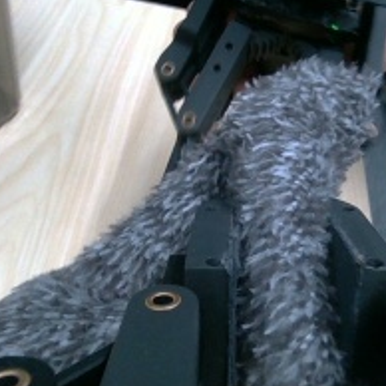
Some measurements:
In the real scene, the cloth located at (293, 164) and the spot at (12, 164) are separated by 25.3 cm, point to point.
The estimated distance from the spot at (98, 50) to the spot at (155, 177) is 15.8 cm.
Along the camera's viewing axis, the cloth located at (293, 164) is 9.9 cm out.
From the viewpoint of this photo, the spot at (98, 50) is 39.9 cm away.
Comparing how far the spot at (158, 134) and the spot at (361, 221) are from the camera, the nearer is the spot at (361, 221).
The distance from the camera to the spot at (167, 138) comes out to 33.6 cm.
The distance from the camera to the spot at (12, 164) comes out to 30.6 cm.
